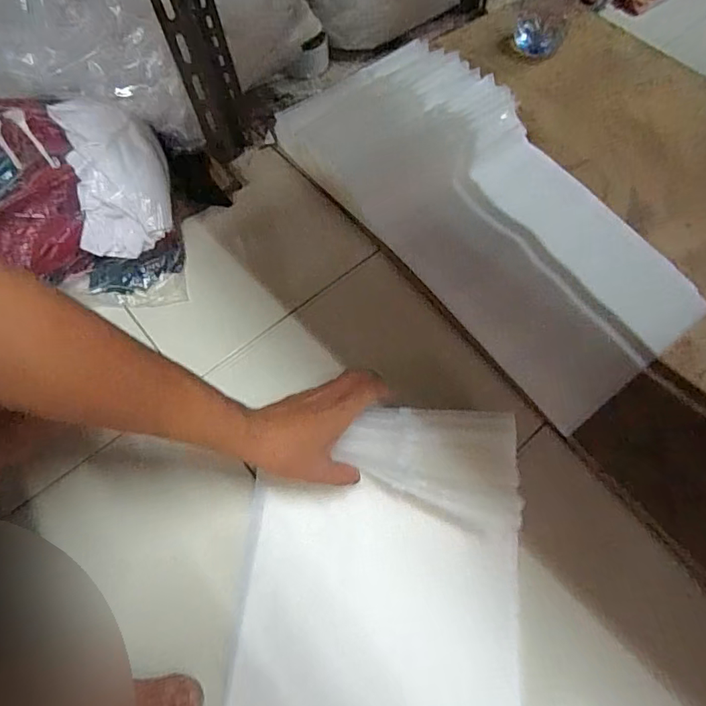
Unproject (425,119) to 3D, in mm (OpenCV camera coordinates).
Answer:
(95, -303, 622)

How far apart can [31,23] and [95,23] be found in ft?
0.28

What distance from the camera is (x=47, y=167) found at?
0.60 meters

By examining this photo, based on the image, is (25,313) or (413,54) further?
(413,54)

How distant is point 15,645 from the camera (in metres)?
0.45

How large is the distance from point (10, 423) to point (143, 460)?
132mm

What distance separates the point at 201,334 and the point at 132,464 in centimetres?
16.2

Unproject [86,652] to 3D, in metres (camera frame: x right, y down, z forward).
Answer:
(-0.237, 0.268, 0.457)

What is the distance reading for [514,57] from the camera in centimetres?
79.8

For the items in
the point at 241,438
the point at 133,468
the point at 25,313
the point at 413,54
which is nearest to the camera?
the point at 25,313

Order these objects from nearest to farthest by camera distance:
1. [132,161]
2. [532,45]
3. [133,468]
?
[133,468] → [132,161] → [532,45]

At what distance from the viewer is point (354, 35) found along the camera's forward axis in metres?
0.82

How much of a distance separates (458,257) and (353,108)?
25.4 centimetres

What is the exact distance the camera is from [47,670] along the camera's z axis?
0.45 meters

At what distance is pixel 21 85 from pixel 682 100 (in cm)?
91.7

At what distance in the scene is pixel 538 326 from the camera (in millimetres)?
541

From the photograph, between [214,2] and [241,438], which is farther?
[214,2]

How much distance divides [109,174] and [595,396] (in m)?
0.62

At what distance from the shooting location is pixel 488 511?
17.28 inches

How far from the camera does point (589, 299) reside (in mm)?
559

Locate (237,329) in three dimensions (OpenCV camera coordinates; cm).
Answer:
(-13.9, -2.9, 60.2)

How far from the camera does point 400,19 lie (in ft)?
2.69
